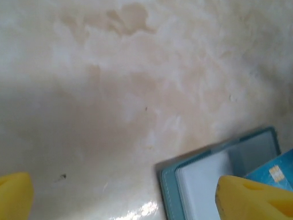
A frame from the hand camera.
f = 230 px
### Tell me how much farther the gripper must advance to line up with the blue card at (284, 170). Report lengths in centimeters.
Estimated 6.3 centimeters.

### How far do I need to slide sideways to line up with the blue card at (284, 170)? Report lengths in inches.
Estimate: 4.8 inches to the right.

